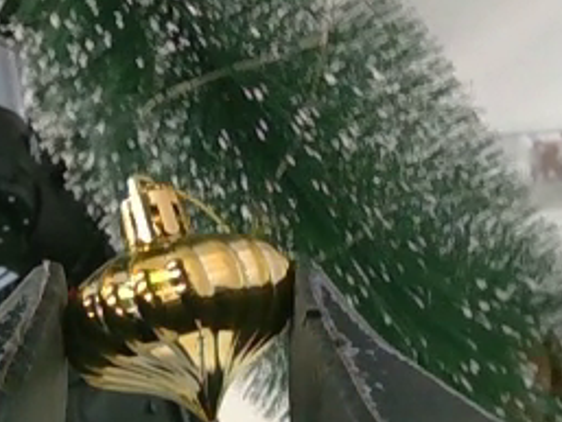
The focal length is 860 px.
What's the range from the camera to the surface at (x=541, y=197)? -> 45.5 centimeters.
Along the viewing direction, how far away is the surface at (x=495, y=307)? -> 26.8 centimeters.
Is the separation between the surface at (x=27, y=326) and the camera under 20 centimeters? Yes or no? -> Yes.
How far off is the surface at (x=495, y=307) from the surface at (x=143, y=60)? -> 13.7 centimeters.
Need to know how much deeper the surface at (x=1, y=213) is than the surface at (x=368, y=36). -> 27.7 centimeters.
How far is the surface at (x=27, y=326) from the surface at (x=368, y=36)? -> 13.5 centimeters.
